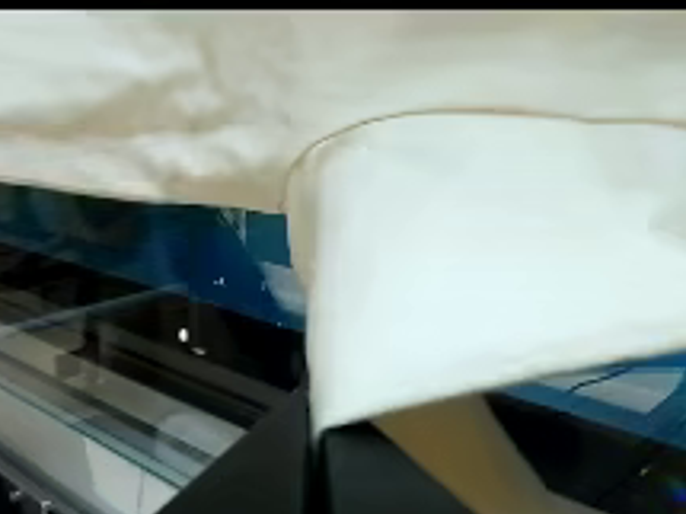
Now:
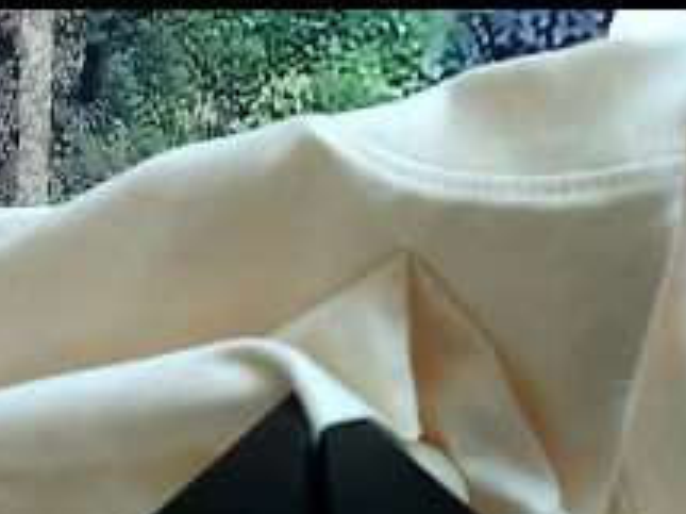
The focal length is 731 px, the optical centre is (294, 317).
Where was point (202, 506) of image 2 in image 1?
on the gripper
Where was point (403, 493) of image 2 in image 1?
on the gripper
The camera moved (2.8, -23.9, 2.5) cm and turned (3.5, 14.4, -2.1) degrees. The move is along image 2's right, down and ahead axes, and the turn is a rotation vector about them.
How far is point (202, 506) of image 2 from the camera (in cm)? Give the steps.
In image 1: it moves with the camera, so can't triangulate
Depth by eye ~ 10.8 cm
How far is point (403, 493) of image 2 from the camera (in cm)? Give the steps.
In image 1: it moves with the camera, so can't triangulate
Depth by eye ~ 11.3 cm
